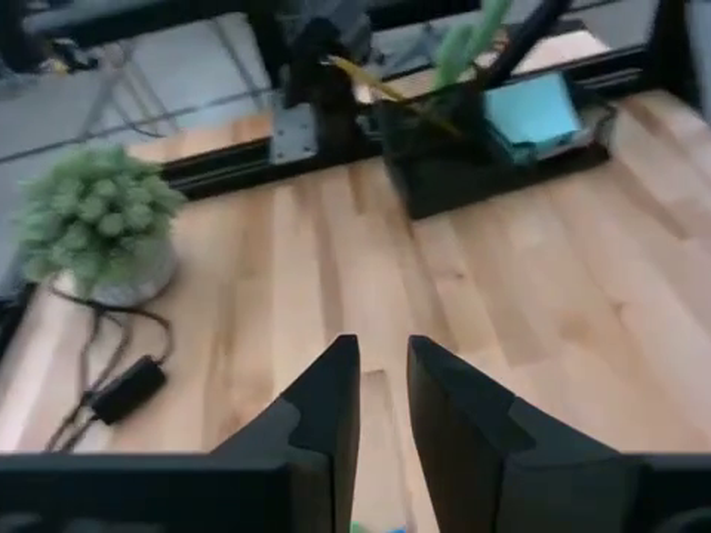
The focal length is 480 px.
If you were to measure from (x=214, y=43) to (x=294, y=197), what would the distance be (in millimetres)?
3102

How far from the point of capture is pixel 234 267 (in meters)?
0.473

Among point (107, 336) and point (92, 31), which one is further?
point (92, 31)

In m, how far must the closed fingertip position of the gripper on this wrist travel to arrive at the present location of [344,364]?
0.024

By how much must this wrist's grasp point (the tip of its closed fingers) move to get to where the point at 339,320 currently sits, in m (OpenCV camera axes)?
(-0.020, 0.025, 0.294)

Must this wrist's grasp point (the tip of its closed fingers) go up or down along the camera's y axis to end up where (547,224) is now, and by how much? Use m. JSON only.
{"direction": "up", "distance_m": 0.058}

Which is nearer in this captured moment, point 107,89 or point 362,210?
point 362,210

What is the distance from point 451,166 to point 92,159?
0.329 m

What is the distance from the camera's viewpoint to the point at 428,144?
0.498 meters

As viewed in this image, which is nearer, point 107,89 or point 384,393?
point 384,393

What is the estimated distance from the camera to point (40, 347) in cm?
44.1

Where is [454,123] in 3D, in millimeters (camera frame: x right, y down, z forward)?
(101, -146, 497)

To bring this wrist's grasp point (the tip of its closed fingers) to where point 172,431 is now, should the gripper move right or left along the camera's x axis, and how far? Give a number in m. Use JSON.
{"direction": "left", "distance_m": 0.146}

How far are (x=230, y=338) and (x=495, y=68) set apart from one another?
1.245ft

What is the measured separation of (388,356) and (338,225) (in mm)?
166

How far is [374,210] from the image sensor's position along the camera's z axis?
19.41 inches

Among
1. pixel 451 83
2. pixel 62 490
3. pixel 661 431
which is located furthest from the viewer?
pixel 451 83

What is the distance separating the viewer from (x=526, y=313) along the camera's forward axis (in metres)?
0.374

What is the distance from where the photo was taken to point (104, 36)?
0.752 metres

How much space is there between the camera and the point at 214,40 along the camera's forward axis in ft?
10.418

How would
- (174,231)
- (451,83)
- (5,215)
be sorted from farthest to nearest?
(5,215), (174,231), (451,83)

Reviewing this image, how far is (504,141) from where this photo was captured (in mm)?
467

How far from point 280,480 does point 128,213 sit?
15.76 inches

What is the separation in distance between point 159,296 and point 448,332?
0.280 m

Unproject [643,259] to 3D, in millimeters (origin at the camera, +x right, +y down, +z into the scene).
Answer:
(229, -5, 388)

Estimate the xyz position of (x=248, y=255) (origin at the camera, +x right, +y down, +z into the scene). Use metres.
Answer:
(-0.109, -0.011, 0.482)

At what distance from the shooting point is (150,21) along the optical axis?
73.6 cm
